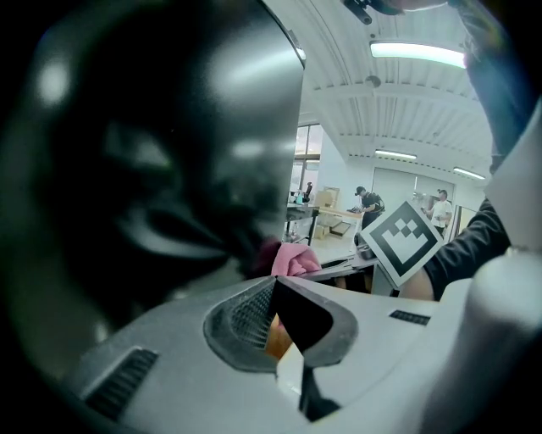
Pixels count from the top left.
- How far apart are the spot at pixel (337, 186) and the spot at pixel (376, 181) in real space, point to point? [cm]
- That's roughly 157.9 centimeters.
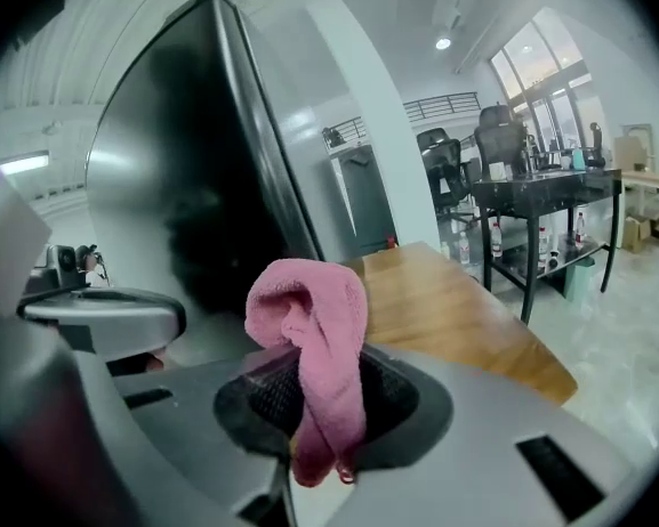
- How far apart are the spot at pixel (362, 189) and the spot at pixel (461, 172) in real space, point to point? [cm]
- That's roughly 118.4 centimeters.
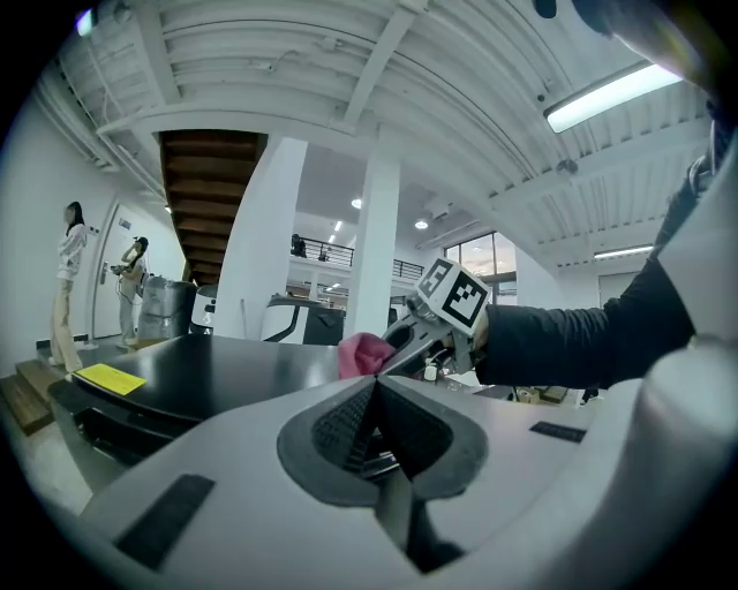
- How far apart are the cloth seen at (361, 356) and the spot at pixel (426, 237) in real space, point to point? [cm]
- That's roughly 788.0 centimeters.
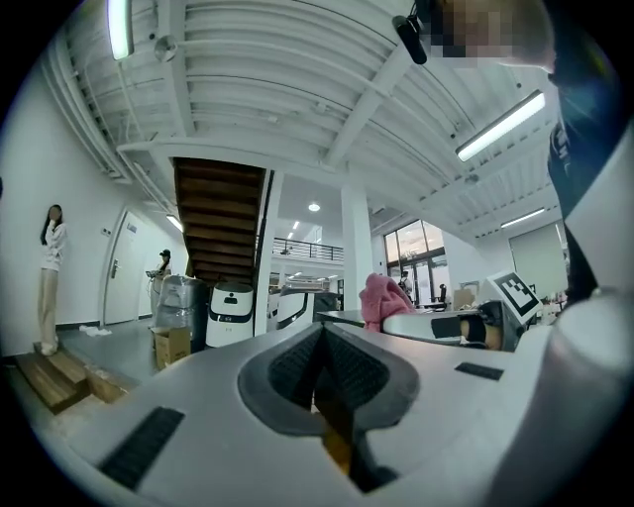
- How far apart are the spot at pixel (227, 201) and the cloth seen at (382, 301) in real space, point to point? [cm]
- That's roughly 249.3 centimeters.
